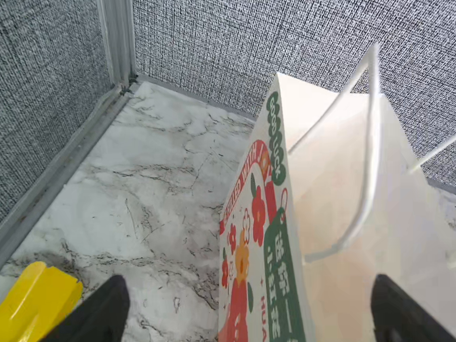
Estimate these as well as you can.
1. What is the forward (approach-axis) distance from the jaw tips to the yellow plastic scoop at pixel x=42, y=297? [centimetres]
~12.9 centimetres
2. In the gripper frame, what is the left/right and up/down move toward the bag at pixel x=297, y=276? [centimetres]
Right by 2.7 centimetres / down by 3.1 centimetres
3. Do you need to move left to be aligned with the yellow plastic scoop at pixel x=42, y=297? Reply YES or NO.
YES
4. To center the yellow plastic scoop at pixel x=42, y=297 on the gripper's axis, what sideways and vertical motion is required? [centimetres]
Left by 22.5 centimetres / down by 19.1 centimetres
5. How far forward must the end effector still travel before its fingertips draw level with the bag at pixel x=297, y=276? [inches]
~1.1 inches
